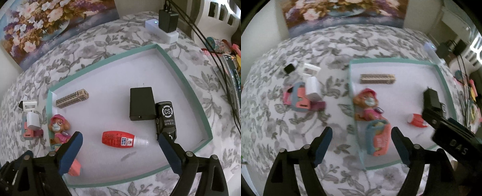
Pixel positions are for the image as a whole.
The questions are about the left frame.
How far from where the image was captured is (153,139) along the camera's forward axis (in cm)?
15.6

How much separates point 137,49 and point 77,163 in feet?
0.851

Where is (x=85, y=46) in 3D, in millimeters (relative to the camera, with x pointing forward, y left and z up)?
(294, 114, 172)

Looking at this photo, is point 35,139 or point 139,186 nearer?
point 139,186

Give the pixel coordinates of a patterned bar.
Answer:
(72, 98)

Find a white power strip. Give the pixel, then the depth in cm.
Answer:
(161, 30), 22.9 cm

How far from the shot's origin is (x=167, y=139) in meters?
0.085

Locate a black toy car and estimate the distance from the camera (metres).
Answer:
(166,118), 0.139 metres

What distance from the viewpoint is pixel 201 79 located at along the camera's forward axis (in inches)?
7.16

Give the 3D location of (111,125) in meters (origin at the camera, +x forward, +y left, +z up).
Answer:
(0.178, 0.016, -0.050)

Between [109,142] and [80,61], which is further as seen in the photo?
[80,61]

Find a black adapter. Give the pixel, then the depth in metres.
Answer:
(141, 103), 0.155 metres

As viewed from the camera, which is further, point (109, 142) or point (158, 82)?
point (158, 82)

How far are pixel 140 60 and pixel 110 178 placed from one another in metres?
0.256

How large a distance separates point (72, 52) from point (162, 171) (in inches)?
16.10

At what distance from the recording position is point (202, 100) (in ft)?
0.538

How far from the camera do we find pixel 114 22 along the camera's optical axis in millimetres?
334

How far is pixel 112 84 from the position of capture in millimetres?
212

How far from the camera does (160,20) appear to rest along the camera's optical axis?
20.4 centimetres

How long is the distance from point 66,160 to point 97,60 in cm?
24.2

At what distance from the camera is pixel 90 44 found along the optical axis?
0.292 meters

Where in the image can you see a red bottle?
[118, 139]
